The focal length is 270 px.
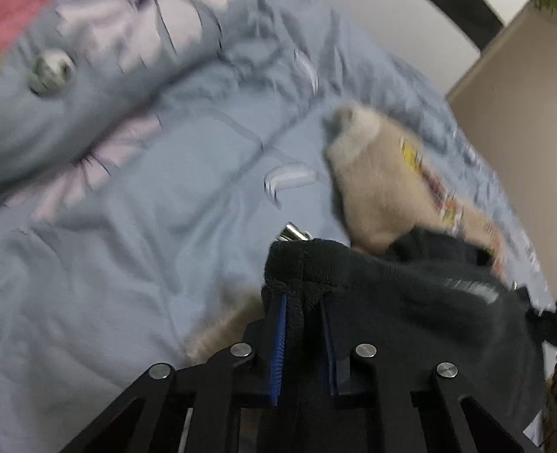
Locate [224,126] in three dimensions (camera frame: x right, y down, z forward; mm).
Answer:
(-47, -85, 216)

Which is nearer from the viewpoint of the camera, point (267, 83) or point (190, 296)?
point (190, 296)

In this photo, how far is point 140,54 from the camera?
0.487 feet

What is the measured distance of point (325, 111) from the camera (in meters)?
0.378

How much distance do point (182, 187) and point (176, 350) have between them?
102mm

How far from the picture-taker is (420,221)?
251mm

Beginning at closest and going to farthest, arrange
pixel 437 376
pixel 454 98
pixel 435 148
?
pixel 437 376
pixel 435 148
pixel 454 98

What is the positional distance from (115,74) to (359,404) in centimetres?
22.4

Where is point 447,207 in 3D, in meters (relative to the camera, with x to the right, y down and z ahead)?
(0.244, -0.028, 0.329)

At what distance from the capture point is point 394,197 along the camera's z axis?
25.6cm

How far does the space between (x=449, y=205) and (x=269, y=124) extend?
28.4 centimetres

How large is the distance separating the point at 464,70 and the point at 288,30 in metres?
1.414

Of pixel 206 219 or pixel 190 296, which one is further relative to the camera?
pixel 206 219

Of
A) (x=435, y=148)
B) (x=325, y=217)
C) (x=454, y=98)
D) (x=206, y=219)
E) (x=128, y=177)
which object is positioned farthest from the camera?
(x=454, y=98)

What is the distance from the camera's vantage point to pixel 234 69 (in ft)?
0.949

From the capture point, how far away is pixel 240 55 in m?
0.288

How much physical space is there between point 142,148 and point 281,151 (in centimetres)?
15.1

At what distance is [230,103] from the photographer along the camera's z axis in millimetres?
241

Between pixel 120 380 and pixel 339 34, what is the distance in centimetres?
60.7

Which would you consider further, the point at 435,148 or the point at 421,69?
the point at 421,69

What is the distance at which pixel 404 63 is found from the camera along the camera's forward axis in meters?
0.650

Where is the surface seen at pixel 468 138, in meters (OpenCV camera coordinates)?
(2.040, -0.970, 2.240)

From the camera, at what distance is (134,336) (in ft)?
0.382
